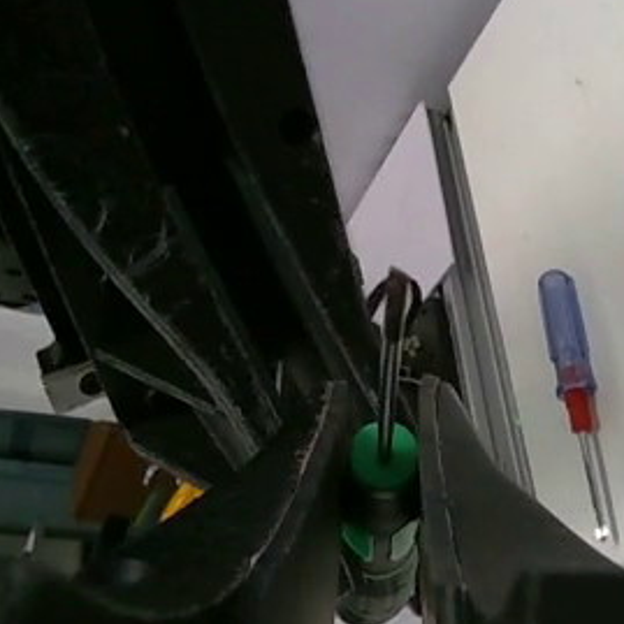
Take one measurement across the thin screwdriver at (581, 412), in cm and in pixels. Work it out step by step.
Actual size ≈ 15.6 cm
Opposite edges: (553, 270), (607, 540)
Size in pixels = √((607 - 553)² + (540 - 270)²) = 275 px
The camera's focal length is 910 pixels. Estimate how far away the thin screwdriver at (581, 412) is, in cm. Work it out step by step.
Depth = focal length × actual size / size in pixels = 910 × 15.6 / 275 = 51.6 cm
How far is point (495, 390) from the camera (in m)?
0.590
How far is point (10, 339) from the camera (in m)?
0.494
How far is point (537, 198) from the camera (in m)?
0.594
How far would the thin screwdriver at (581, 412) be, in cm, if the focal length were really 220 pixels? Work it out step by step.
Depth = focal length × actual size / size in pixels = 220 × 15.6 / 275 = 12.5 cm
